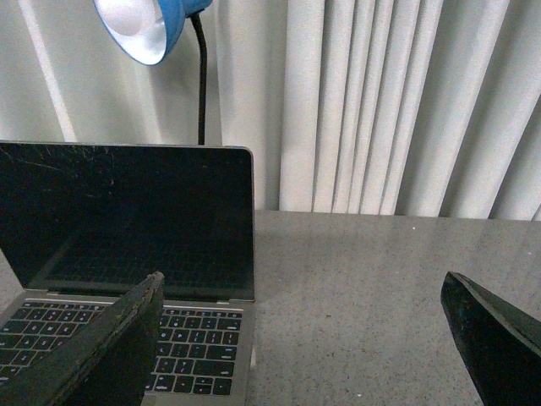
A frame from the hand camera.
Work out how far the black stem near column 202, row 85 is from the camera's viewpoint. 45.7 centimeters
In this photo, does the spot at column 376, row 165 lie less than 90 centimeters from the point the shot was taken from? yes
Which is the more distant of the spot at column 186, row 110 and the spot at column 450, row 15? the spot at column 186, row 110
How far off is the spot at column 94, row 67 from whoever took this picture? 53.5 centimeters
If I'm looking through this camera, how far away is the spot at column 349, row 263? 50.6 centimeters
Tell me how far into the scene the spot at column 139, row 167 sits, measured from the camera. 32.1 centimeters
